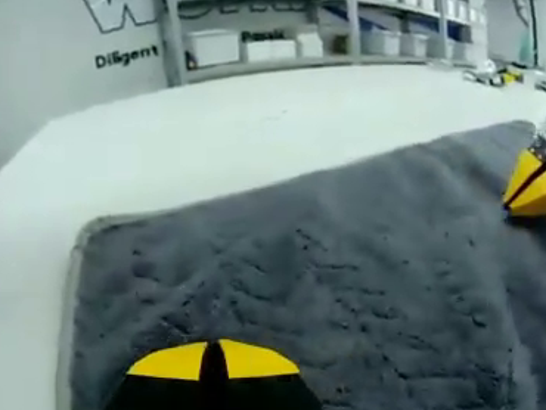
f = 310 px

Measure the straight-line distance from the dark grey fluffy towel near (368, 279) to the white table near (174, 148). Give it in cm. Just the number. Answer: 29.0
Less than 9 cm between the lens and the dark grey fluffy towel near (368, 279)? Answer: No
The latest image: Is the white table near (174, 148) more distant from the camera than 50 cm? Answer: No
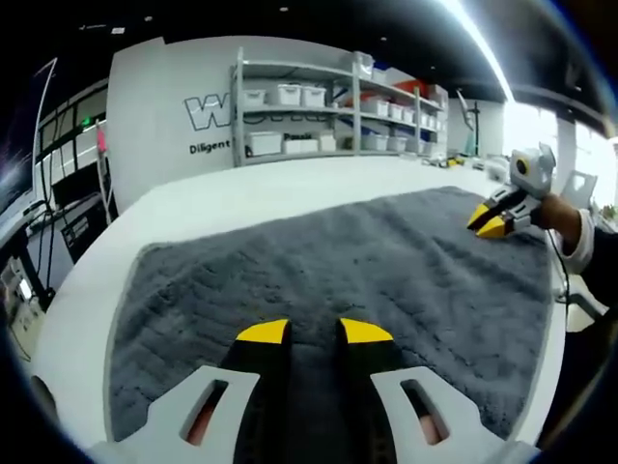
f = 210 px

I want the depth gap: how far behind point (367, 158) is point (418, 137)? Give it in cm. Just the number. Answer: 196.1
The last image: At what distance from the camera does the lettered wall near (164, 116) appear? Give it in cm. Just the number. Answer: 173.4
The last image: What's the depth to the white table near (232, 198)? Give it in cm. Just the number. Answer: 42.5
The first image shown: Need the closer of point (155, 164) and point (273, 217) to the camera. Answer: point (273, 217)
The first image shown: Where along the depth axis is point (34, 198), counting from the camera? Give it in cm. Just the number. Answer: 27.1
